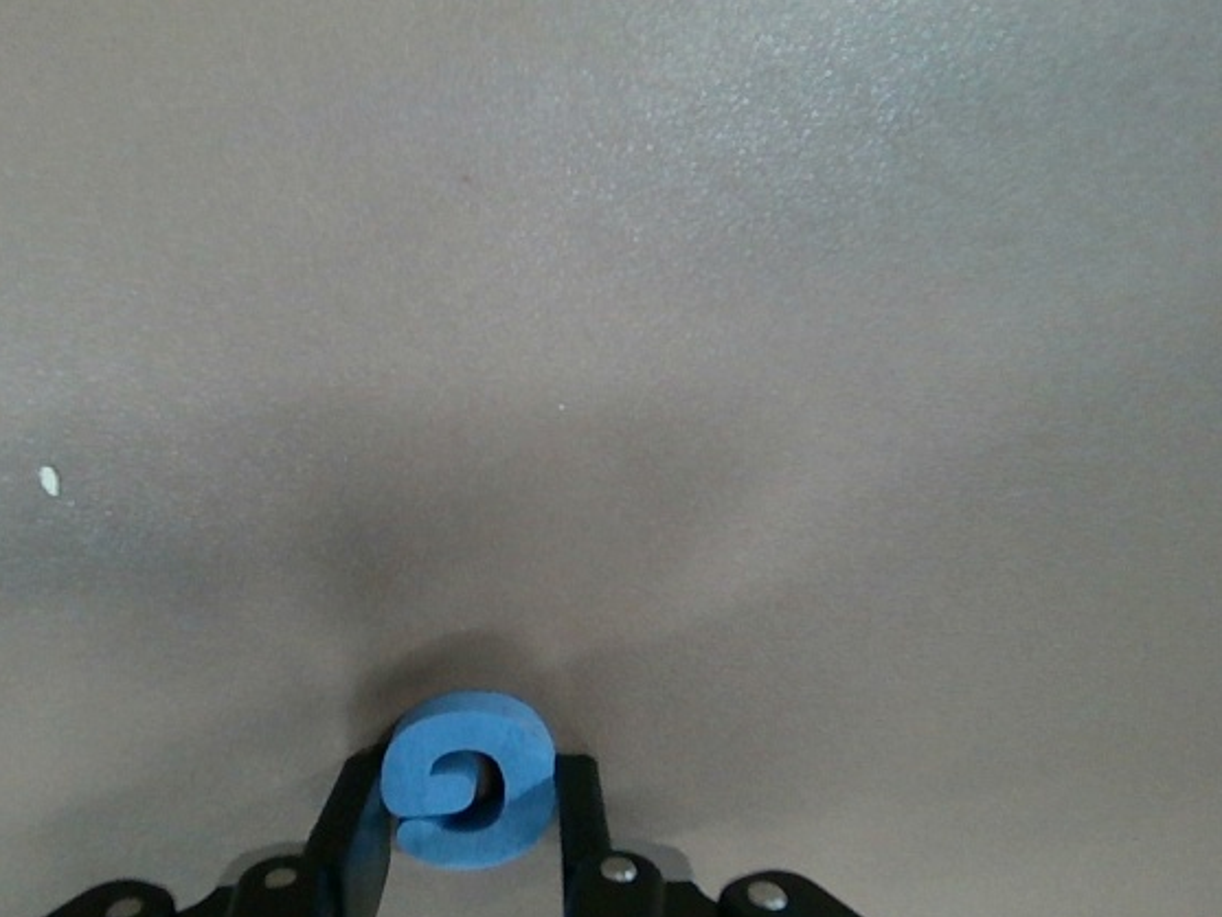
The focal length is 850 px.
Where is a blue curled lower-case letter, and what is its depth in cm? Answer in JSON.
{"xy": [455, 828], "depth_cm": 14.9}
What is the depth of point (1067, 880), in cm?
15.8
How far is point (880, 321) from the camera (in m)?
0.138
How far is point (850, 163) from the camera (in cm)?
13.3
